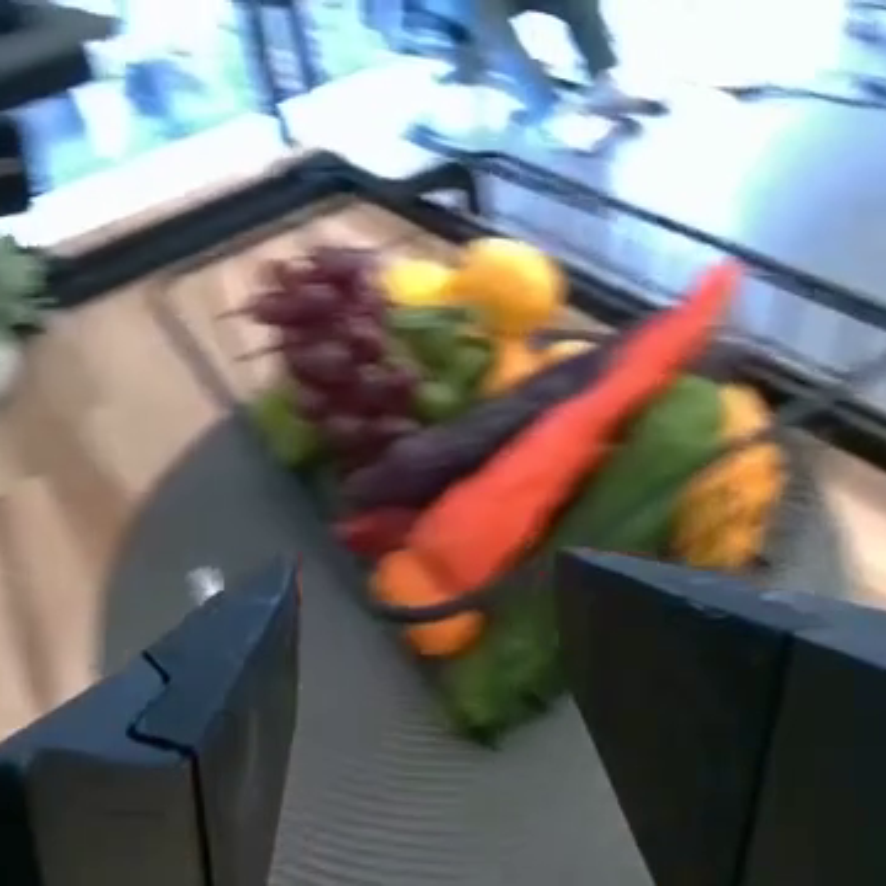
Prompt: What's the distance between the gripper's fingertips and the carrot near <564, 456>?
a: 371 mm
b: 179 mm
Response: b

